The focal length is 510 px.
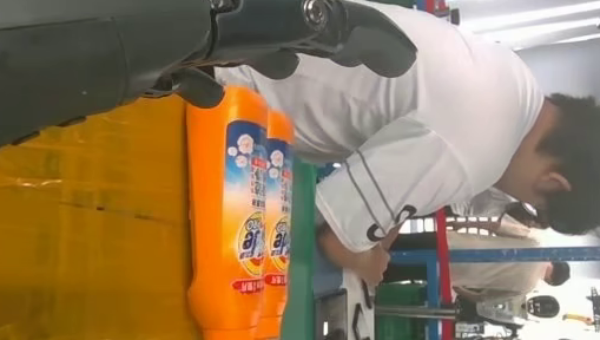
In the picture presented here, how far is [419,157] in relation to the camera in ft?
2.507

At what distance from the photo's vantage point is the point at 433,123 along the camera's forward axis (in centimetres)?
77.0

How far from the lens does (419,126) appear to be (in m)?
0.769

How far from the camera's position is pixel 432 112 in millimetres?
771
